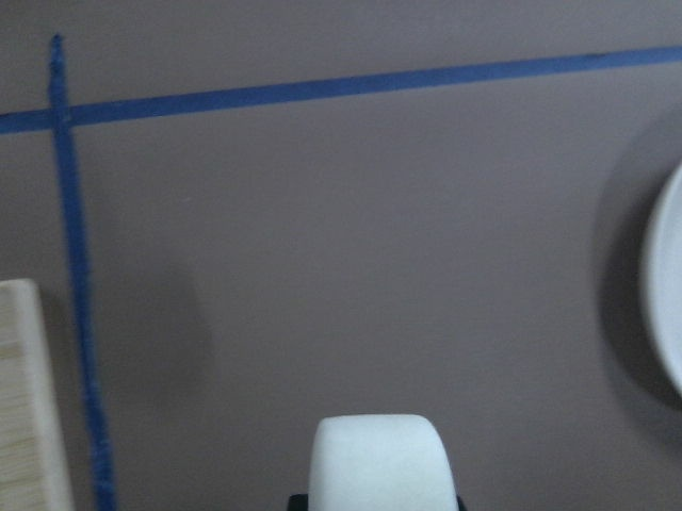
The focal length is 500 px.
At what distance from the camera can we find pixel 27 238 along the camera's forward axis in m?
0.244

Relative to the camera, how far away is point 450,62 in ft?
0.967

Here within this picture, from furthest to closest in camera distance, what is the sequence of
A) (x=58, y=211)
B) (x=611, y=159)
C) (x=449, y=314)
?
(x=611, y=159), (x=449, y=314), (x=58, y=211)

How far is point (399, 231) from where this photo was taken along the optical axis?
285 millimetres

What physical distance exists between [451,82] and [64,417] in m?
0.277

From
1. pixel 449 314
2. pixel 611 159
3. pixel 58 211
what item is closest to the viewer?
pixel 58 211

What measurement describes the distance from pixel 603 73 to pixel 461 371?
0.210 meters

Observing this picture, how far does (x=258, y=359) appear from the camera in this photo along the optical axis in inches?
10.47

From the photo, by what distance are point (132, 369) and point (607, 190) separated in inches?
11.74

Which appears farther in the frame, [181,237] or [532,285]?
[532,285]

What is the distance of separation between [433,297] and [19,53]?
25.1cm

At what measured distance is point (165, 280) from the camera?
25.7 centimetres

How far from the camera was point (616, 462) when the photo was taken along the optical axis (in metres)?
0.307

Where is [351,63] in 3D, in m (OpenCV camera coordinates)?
(0.005, -0.111, 0.282)

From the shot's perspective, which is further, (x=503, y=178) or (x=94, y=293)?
(x=503, y=178)

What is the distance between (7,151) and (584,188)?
0.323 meters

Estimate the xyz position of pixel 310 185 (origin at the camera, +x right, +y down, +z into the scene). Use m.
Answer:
(-0.017, -0.040, 0.275)

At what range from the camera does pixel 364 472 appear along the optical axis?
0.419 ft

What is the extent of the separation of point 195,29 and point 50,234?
0.429 feet

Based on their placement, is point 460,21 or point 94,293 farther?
point 460,21

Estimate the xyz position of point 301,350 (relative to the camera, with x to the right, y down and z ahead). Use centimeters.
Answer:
(-2.2, 5.1, 27.1)

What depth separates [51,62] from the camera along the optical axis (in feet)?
0.818

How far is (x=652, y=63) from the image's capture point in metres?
0.325
